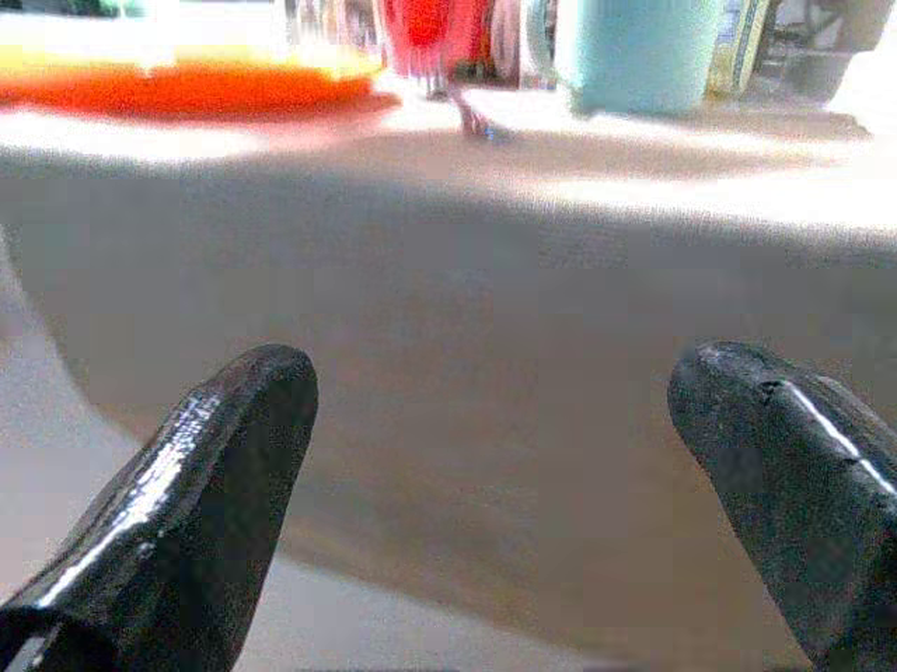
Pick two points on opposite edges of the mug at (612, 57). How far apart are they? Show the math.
True size ≈ 8.8 cm
Opposite edges: (531, 57), (711, 57)
Size in the image = 711 − 531 = 180 px
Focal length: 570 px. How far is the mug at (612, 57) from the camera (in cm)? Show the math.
Distance = focal length × true size / size in the image = 570 × 8.8 / 180 = 27.9 cm
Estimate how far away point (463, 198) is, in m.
0.14
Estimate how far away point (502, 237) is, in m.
0.14
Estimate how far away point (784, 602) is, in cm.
7.5
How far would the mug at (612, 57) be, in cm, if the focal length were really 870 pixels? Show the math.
Distance = focal length × true size / size in the image = 870 × 8.8 / 180 = 42.5 cm
